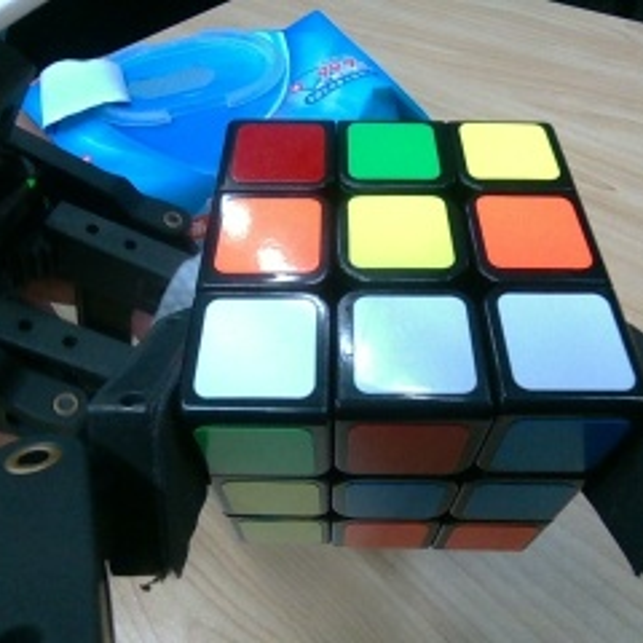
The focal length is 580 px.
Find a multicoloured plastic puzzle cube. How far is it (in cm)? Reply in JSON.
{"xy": [413, 387], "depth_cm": 7.1}
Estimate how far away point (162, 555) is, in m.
0.072
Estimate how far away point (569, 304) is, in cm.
7.7
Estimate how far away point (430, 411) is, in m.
0.070
